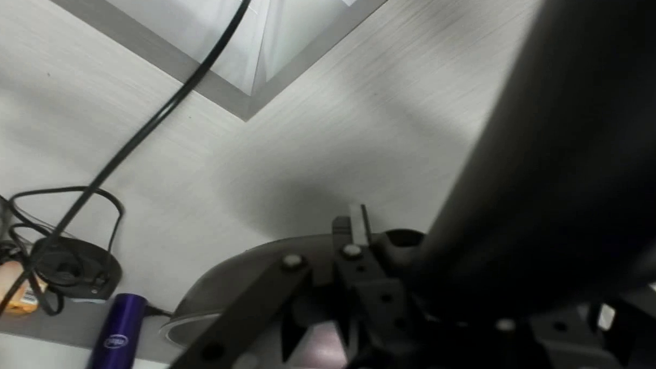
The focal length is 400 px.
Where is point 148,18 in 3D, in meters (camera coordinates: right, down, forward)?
(-0.183, -0.169, 0.408)

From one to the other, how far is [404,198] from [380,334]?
0.42m

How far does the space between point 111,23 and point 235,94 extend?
0.12 meters

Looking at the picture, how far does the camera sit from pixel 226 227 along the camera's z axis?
0.58 meters

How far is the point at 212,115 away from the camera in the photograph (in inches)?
15.75

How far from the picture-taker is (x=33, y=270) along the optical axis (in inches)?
24.81

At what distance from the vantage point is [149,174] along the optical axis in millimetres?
485

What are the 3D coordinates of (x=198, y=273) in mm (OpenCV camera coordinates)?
(-236, 163, 726)

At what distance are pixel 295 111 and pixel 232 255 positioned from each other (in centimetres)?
34.7

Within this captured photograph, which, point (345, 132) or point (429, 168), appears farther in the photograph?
point (429, 168)

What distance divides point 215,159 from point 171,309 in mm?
587

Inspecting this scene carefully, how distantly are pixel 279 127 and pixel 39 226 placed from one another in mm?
438

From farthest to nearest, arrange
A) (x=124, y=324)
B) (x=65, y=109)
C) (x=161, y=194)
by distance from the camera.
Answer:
(x=124, y=324) > (x=161, y=194) > (x=65, y=109)

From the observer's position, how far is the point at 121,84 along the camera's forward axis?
0.37m

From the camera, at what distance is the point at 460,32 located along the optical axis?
0.32m

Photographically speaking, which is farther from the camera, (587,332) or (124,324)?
(124,324)

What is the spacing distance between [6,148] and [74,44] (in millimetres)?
206

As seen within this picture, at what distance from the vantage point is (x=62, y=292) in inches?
26.99

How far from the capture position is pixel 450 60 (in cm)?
33.7

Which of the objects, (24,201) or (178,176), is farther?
(24,201)

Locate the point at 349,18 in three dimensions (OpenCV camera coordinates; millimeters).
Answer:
(18, -134, 321)

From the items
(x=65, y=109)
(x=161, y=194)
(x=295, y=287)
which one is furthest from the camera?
(x=161, y=194)

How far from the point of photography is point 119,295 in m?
0.83
